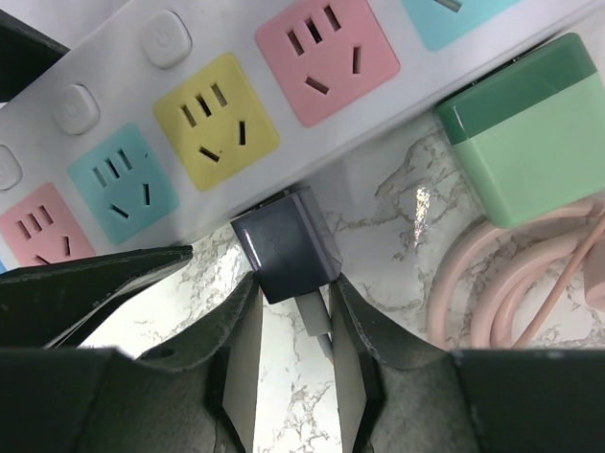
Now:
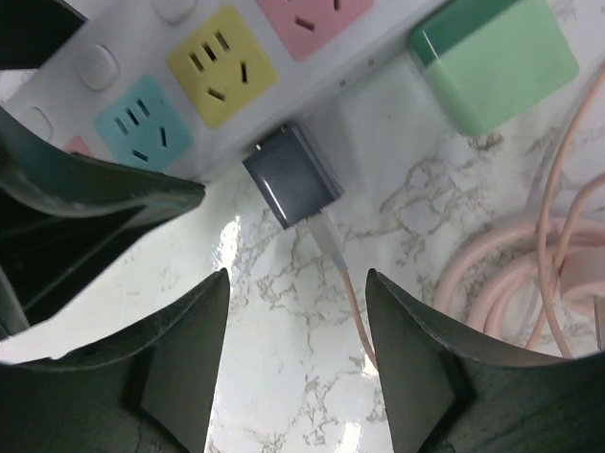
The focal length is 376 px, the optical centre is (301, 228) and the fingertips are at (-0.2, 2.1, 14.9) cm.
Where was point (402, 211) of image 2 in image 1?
[400, 195]
